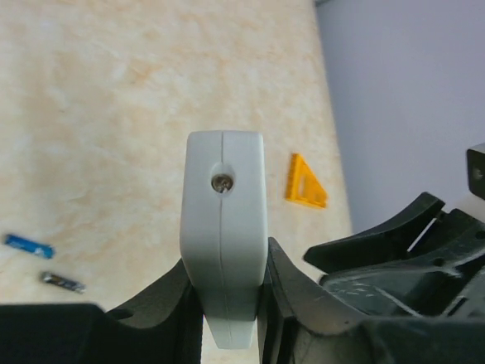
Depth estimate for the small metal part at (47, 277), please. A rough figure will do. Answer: 33 centimeters
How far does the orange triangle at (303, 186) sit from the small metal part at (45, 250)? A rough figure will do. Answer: 49 centimeters
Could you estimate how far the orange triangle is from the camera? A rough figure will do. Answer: 71 centimeters
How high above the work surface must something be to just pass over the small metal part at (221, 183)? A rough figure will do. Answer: 31 centimeters
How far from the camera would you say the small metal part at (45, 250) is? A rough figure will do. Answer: 33 centimeters
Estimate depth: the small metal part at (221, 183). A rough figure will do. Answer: 9 centimeters
